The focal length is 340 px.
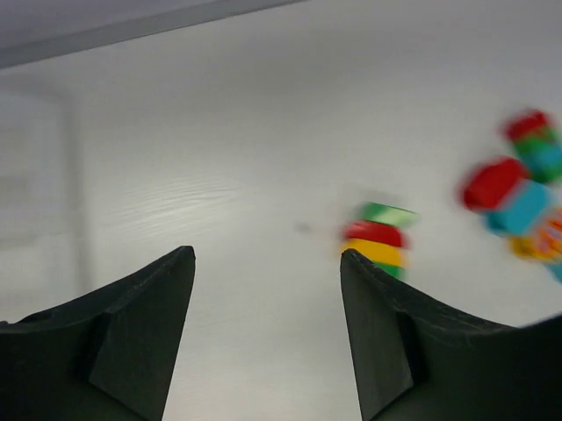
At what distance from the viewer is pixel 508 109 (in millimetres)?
394

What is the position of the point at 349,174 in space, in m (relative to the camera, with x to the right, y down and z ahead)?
(0.080, -0.047, 0.382)

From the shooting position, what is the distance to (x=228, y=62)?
389 millimetres

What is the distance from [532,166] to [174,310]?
399 millimetres

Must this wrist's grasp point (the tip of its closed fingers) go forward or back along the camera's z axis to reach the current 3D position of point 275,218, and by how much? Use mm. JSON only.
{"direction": "forward", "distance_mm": 227}

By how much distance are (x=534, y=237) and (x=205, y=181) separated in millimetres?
350

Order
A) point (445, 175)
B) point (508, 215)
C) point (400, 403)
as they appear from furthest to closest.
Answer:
point (445, 175) > point (508, 215) > point (400, 403)

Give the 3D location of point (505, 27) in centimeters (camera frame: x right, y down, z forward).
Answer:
(27.0, -22.3, 40.2)

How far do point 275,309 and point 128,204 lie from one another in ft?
0.641

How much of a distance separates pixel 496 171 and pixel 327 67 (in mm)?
215

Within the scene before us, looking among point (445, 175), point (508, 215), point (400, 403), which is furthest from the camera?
point (445, 175)

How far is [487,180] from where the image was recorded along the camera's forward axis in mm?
353

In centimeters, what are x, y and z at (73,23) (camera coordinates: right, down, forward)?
(-23.2, -21.9, 38.4)

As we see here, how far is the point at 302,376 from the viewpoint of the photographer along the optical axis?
0.363 m

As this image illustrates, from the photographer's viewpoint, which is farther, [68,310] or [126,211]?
[126,211]

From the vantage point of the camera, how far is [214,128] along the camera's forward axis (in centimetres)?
38.3

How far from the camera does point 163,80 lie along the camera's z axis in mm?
386

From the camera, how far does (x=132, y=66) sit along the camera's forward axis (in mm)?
386

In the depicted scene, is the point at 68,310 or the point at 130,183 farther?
the point at 130,183

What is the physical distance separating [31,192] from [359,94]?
0.379 metres

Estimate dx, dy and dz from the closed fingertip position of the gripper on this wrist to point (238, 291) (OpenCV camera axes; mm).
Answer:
(-37, 64, 219)

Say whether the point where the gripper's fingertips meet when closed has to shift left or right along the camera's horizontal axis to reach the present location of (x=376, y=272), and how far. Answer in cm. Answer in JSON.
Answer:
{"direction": "right", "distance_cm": 3.8}

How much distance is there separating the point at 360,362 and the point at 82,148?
380 millimetres

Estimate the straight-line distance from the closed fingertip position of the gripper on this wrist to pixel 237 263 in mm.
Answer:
227

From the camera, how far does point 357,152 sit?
38.5cm

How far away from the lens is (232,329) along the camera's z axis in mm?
365
